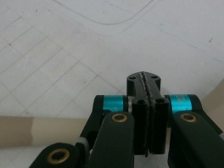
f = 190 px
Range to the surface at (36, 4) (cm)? 17.2 cm
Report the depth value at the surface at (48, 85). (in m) 0.129 m
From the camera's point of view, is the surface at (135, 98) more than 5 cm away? yes
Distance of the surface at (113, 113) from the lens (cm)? 7.3 cm
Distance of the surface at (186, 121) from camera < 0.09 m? yes
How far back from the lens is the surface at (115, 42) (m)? 0.139 m
